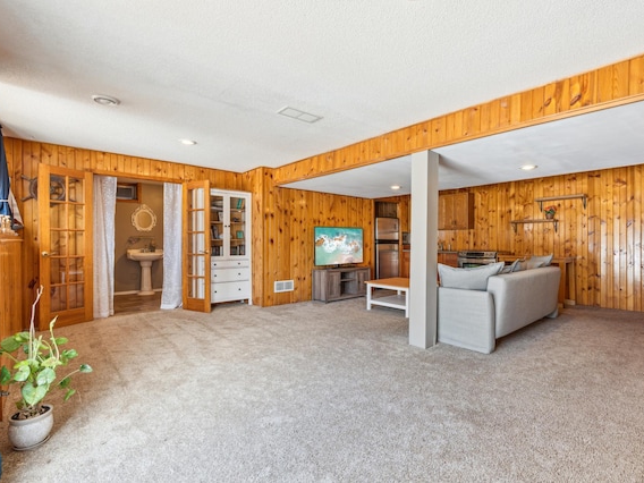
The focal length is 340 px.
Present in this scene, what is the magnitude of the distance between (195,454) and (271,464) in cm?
40

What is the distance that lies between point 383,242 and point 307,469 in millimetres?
6152

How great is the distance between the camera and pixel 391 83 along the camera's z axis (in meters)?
2.51

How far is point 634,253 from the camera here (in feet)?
15.5

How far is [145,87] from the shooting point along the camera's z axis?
8.71 ft

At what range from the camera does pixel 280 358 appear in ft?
9.78

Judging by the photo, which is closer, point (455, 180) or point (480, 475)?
point (480, 475)

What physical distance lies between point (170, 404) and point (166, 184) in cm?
405

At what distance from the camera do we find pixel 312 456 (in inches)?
64.5

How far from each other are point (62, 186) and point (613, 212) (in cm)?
775

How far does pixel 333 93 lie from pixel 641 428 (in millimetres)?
2945

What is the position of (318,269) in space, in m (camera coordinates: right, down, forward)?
(-0.06, 0.51, 6.13)

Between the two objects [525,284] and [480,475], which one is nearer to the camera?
[480,475]

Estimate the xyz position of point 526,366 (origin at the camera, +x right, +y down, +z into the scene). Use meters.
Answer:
(1.71, 1.04, 2.72)

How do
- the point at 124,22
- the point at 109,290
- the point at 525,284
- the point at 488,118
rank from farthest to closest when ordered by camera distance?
1. the point at 109,290
2. the point at 525,284
3. the point at 488,118
4. the point at 124,22

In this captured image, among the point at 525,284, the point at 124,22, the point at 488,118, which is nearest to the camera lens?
the point at 124,22

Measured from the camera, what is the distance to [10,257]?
2.31 meters

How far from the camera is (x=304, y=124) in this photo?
3416 millimetres

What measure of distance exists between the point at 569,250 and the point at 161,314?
6.46 metres

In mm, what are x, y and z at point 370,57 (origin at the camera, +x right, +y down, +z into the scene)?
(315, -1192, 2157)

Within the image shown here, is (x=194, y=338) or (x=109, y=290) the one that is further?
(x=109, y=290)

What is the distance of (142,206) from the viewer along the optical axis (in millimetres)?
7031

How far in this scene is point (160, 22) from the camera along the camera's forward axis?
1.85m
